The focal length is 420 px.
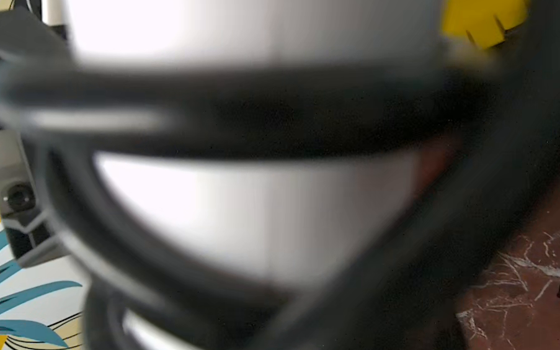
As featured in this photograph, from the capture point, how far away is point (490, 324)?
0.424m

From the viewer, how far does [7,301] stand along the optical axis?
48.6 cm

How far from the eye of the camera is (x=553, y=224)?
42.9cm

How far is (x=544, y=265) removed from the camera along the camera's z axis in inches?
16.28
